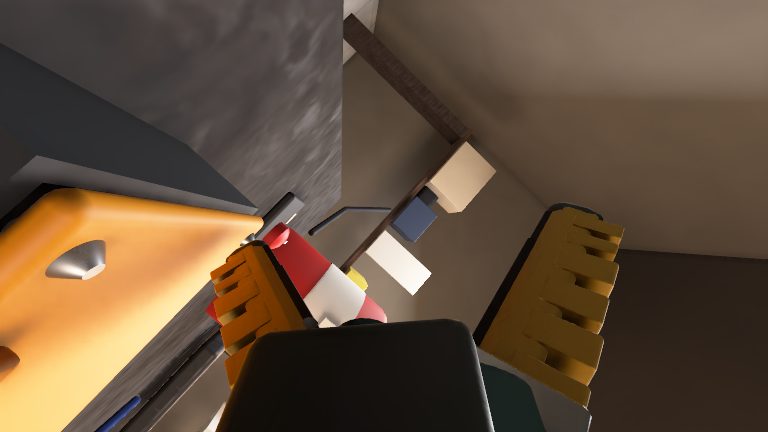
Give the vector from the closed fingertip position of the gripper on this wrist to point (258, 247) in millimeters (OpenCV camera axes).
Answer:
(-61, -1, -6)

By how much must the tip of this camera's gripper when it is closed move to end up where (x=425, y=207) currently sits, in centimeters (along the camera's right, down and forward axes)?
(24.5, -6.6, 165.0)

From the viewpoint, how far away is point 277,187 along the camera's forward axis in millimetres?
390

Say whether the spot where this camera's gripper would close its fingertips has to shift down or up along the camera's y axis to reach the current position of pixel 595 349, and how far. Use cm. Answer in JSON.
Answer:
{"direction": "down", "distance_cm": 1.7}

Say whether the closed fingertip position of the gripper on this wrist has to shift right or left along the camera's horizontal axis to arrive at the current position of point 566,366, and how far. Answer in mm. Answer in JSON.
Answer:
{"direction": "right", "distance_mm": 35}

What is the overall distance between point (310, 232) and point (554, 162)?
5.895 feet

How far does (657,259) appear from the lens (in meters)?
1.94

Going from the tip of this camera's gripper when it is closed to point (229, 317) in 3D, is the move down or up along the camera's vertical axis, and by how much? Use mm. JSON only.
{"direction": "down", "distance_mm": 20}

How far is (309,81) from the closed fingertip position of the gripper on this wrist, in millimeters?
176

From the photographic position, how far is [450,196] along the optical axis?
1827 mm

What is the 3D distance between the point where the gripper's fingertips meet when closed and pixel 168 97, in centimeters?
12.8

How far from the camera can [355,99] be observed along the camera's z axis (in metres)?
2.33

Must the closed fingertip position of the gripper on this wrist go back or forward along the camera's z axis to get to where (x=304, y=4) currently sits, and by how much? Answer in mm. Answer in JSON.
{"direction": "forward", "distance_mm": 32}

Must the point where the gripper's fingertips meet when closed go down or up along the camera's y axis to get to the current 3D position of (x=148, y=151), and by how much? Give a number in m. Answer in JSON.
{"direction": "up", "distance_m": 0.036}

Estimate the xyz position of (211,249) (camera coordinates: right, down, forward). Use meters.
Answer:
(-0.073, 0.014, 0.124)

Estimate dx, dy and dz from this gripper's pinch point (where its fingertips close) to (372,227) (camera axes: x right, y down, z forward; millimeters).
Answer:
(-99, 77, 2180)

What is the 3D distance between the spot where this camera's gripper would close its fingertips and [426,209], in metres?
1.67

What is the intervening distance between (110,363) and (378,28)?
8.562ft

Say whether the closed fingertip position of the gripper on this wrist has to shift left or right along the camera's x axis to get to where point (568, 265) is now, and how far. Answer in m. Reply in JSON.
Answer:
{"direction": "right", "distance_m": 0.046}

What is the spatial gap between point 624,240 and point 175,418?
345.4 cm
